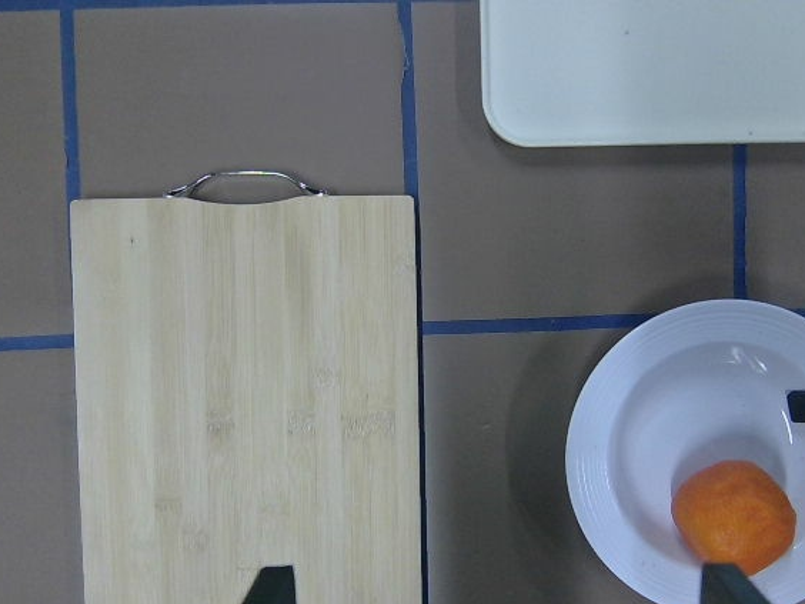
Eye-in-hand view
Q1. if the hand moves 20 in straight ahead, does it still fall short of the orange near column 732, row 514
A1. no

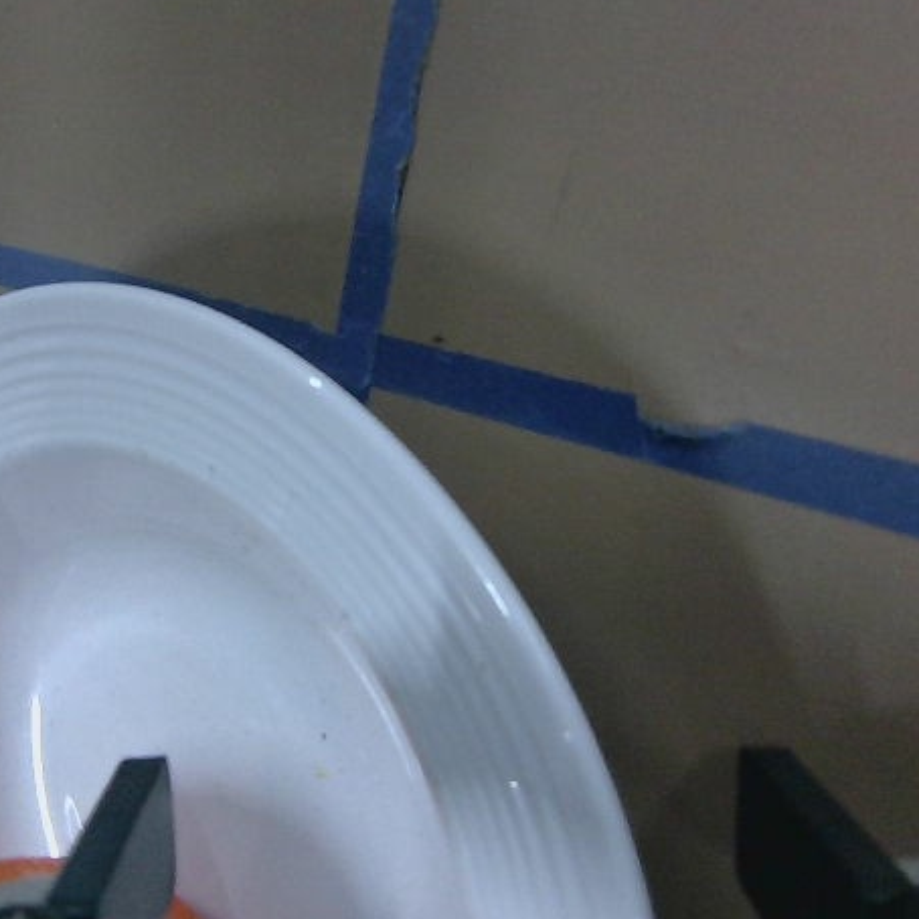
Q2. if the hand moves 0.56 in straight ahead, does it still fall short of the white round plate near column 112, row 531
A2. yes

